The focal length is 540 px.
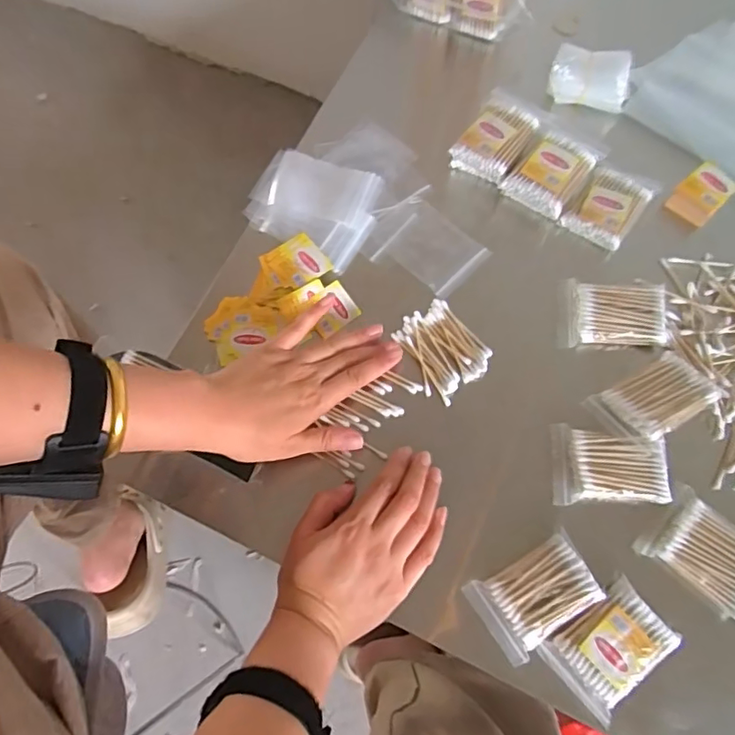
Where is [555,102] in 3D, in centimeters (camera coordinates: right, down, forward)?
(19.3, -27.2, 55.2)

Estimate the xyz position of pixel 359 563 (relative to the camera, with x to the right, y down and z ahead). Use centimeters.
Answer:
(-0.6, 14.5, 40.6)

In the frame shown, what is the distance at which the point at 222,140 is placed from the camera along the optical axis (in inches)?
43.63

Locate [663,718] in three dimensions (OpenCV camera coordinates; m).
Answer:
(0.216, 0.256, 0.400)

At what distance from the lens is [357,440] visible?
17.07 inches

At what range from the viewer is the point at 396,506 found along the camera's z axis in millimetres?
415

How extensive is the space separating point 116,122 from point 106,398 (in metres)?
1.00

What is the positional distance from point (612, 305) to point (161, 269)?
83.9 centimetres

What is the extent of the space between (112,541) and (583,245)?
0.66 meters

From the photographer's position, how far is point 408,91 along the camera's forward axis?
0.65 meters

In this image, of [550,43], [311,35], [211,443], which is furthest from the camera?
[311,35]

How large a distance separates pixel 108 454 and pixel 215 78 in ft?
3.36

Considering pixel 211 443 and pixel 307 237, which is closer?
pixel 211 443

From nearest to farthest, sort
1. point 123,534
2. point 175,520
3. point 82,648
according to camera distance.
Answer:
point 82,648 → point 123,534 → point 175,520

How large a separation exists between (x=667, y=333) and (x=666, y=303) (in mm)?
32

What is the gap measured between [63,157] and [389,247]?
3.058ft

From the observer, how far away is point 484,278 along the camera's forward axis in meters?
0.52

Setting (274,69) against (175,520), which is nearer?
(175,520)

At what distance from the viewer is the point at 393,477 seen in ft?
1.42

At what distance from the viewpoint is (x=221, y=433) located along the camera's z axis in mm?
392

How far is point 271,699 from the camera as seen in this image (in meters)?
0.32

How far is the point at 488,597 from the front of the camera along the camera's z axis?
418mm

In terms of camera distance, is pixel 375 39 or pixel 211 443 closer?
pixel 211 443
